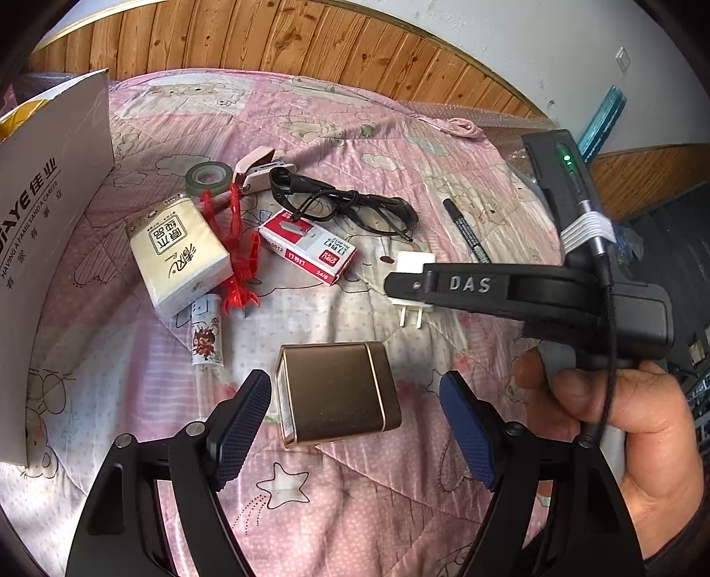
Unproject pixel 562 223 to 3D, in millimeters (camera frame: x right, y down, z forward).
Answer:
(90, -33, 90)

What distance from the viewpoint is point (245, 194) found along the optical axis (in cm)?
22.6

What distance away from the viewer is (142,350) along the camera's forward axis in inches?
5.03

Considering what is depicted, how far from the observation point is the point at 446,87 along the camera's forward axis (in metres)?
0.511

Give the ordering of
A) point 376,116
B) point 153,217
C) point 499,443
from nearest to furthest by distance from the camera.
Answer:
point 499,443 → point 153,217 → point 376,116

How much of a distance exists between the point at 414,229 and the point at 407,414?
0.192 metres

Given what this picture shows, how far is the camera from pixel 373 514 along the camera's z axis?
12.5cm

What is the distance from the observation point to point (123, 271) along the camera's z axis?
0.143m

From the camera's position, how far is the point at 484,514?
0.464 feet

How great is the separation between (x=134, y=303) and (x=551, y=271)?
0.230 metres

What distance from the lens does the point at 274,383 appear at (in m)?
0.152

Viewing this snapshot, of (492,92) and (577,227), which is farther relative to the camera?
(492,92)

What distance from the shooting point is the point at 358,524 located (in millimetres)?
119

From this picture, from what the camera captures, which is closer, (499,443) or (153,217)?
(499,443)

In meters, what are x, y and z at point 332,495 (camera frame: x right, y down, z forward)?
(-0.012, 0.111, 0.126)

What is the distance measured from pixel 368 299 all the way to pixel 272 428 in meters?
0.118

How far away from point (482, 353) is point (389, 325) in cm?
9.4

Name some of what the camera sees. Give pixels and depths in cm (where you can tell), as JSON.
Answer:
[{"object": "quilt", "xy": [400, 147], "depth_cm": 40.3}, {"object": "box", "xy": [53, 213]}, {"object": "gold case", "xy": [337, 395], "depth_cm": 11.6}, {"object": "tissue pack", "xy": [178, 253], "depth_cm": 13.4}]
